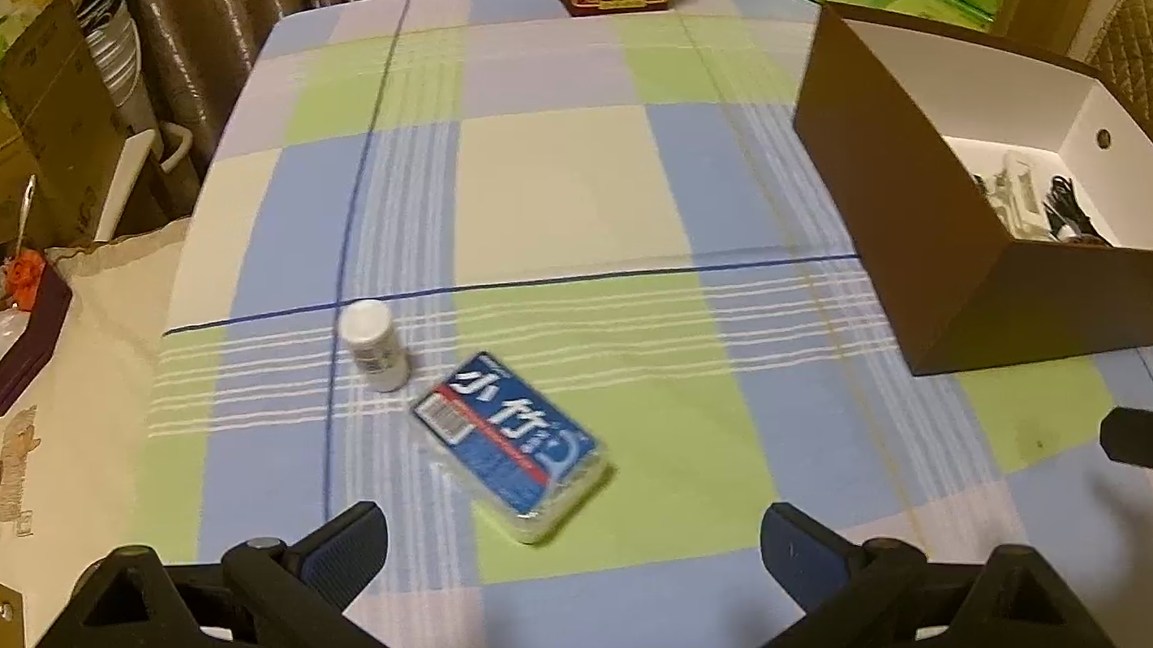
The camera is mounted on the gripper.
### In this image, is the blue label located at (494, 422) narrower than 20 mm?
No

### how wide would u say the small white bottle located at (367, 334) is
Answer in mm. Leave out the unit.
24

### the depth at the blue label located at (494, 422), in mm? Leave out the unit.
266

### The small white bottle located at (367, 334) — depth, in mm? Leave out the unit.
274

